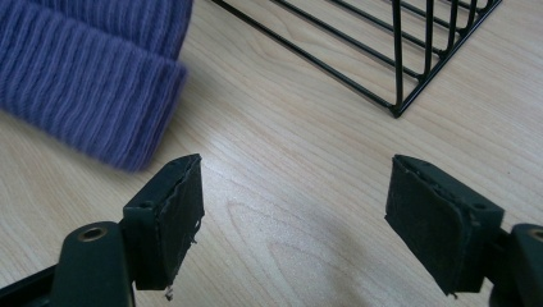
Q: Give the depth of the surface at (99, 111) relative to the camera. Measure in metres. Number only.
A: 0.139
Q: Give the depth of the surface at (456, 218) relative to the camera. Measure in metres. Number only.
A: 0.066
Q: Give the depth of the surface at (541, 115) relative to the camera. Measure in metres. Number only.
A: 0.165
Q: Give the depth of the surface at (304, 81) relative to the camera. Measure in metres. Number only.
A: 0.178
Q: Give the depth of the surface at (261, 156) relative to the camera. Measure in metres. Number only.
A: 0.153
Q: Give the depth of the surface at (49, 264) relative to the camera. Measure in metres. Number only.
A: 0.126
